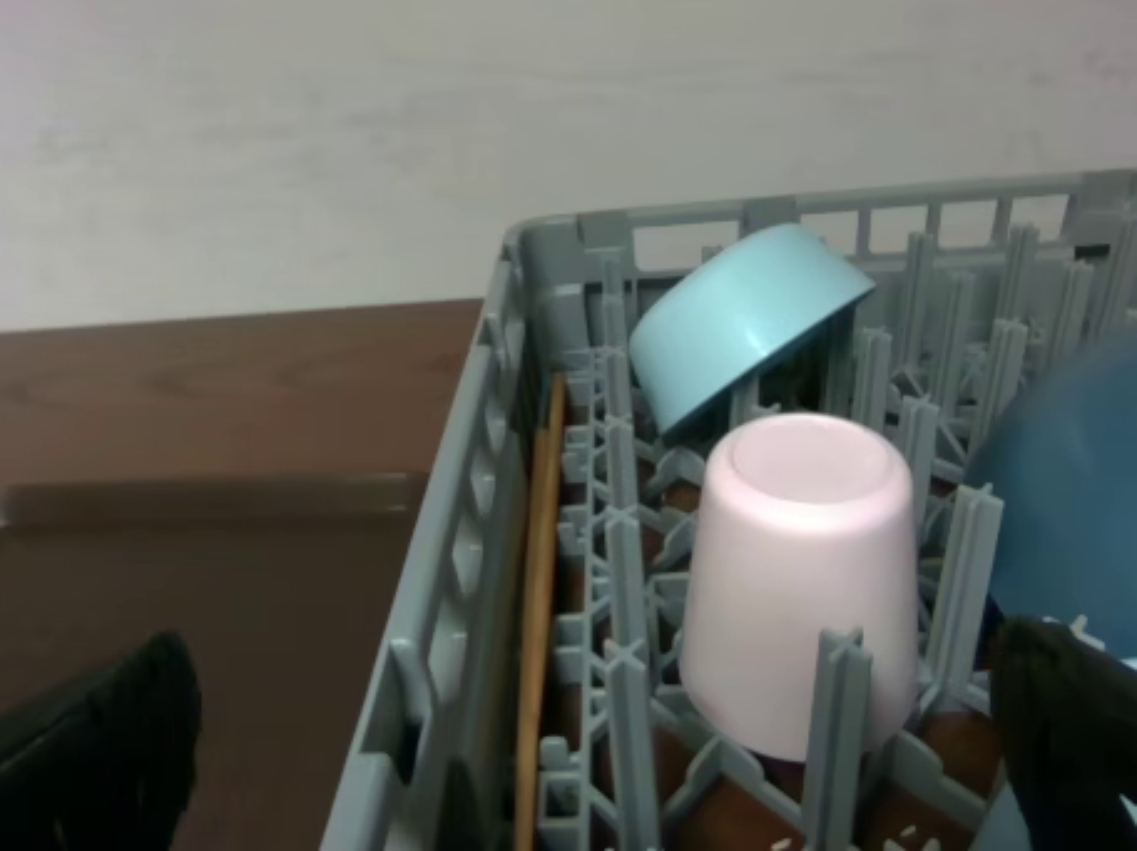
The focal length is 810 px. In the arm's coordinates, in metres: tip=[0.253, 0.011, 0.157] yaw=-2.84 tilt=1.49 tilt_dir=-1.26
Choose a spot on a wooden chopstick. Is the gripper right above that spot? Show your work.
Wooden chopstick: at (541, 605)
Spot straight below the gripper: below the picture
Offset right in the picture ≈ -0.030 m
Offset up in the picture ≈ 0.162 m
Picture right, in the arm's axes = (cos(yaw), sin(yaw)) = (cos(-2.84), sin(-2.84)) = (-0.955, -0.297)
Picture up, in the arm's axes = (-sin(yaw), cos(yaw)) = (0.297, -0.955)
Move = offset right × picture right + offset up × picture up = -0.030 × (-0.955, -0.297) + 0.162 × (0.297, -0.955) = (0.077, -0.146) m
New position = tip + move = (0.253, 0.011) + (0.077, -0.146) = (0.330, -0.135) m
Distance to move = √(0.077² + (-0.146)²) = 0.165 m
Lined up (within 0.02 m)? 0.165 ≥ 0.02, so no
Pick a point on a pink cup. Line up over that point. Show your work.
Pink cup: at (797, 581)
Spot straight below the gripper: below the picture
Offset right in the picture ≈ 0.050 m
Offset up in the picture ≈ 0.099 m
Picture right, in the arm's axes = (cos(yaw), sin(yaw)) = (cos(-2.84), sin(-2.84)) = (-0.955, -0.297)
Picture up, in the arm's axes = (-sin(yaw), cos(yaw)) = (0.297, -0.955)
Move = offset right × picture right + offset up × picture up = 0.050 × (-0.955, -0.297) + 0.099 × (0.297, -0.955) = (-0.018, -0.109) m
New position = tip + move = (0.253, 0.011) + (-0.018, -0.109) = (0.235, -0.098) m
Distance to move = √((-0.018)² + (-0.109)²) = 0.110 m
Already lined up (within 0.02 m)? 0.110 ≥ 0.02, so no
